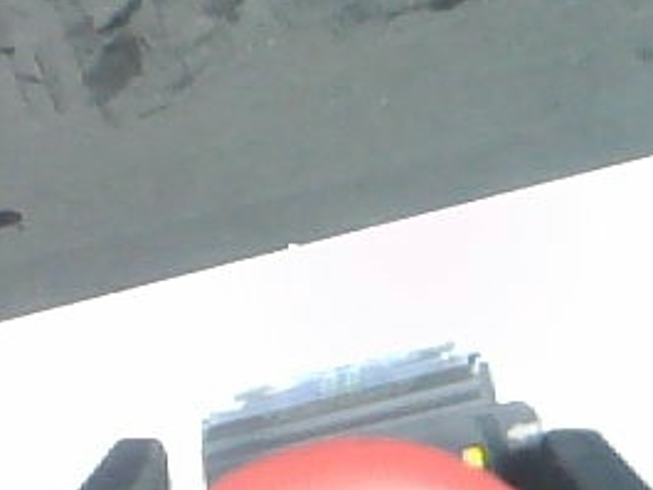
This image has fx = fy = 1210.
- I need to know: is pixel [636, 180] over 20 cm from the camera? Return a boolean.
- True
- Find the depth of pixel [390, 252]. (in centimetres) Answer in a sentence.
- The depth is 32.0 cm.
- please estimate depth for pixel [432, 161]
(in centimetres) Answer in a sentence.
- Its depth is about 36.3 cm.
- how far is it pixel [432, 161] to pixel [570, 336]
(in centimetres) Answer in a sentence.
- They're about 7.9 cm apart.
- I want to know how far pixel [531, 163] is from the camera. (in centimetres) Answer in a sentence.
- That's 36.0 cm.
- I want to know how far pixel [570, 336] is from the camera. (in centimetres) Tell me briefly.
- 30.7 cm, roughly.
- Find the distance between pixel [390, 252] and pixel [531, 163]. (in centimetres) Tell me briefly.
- About 6.5 cm apart.
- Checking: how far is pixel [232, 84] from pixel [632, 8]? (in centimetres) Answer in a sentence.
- That's roughly 13.1 cm.
